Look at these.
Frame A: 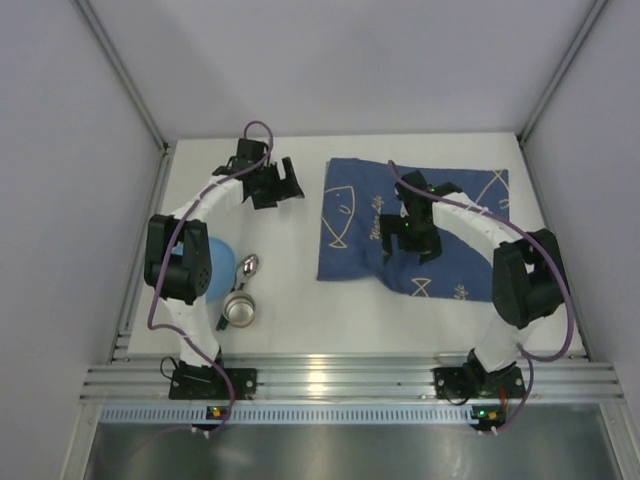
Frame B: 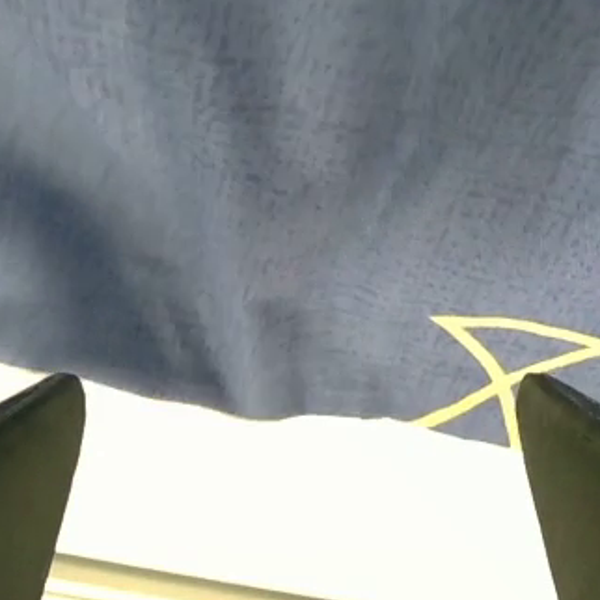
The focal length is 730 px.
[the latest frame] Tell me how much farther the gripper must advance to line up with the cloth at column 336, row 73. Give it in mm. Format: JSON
{"value_mm": 58}
